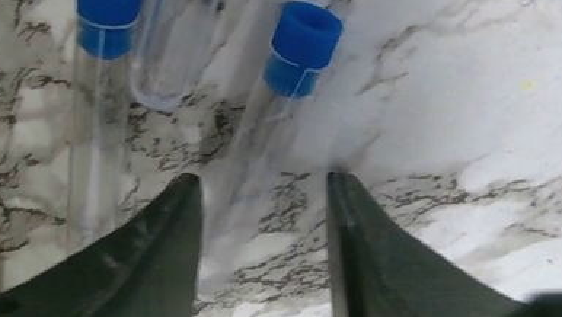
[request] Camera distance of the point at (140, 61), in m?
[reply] around 0.140 m
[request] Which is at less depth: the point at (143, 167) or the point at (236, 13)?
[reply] the point at (236, 13)
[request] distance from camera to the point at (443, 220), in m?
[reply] around 0.153 m
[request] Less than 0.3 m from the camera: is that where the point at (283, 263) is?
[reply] yes
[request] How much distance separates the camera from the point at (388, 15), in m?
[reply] around 0.126 m
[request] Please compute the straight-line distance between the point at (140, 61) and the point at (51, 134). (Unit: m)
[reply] around 0.036 m
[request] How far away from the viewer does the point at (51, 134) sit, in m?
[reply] around 0.159 m
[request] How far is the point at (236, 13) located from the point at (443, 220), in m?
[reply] around 0.070 m
